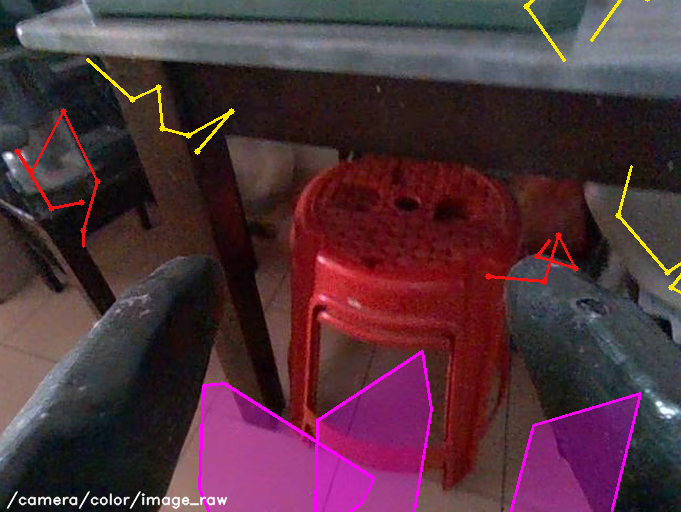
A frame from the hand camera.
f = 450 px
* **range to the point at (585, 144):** 302 millimeters
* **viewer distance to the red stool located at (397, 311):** 498 millimeters
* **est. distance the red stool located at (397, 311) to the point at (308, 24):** 302 millimeters
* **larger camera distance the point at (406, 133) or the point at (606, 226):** the point at (606, 226)
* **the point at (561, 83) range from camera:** 253 millimeters
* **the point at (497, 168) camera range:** 337 millimeters
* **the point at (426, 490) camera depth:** 750 millimeters
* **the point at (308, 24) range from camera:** 303 millimeters
